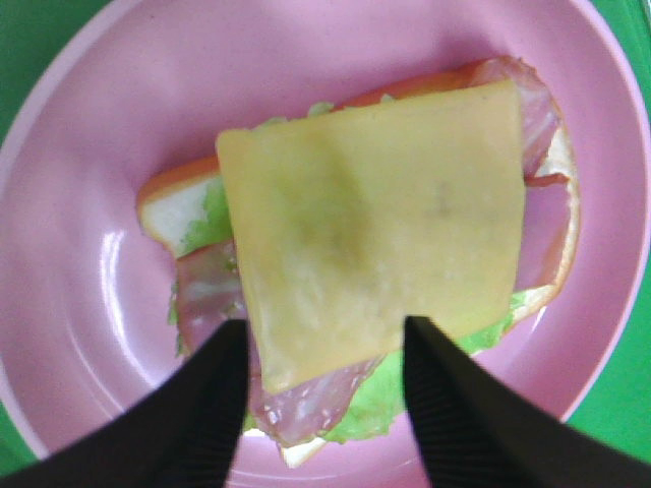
1. Tell me if pixel <18, 454> is nearer to the camera than 30 cm. Write 1 for yes and 0 for no.
1
2. Compute the depth of pixel <292, 368> in camera coordinates.
15.1 cm.
3. Find the depth of pixel <362, 452>.
Looks like 20.2 cm.
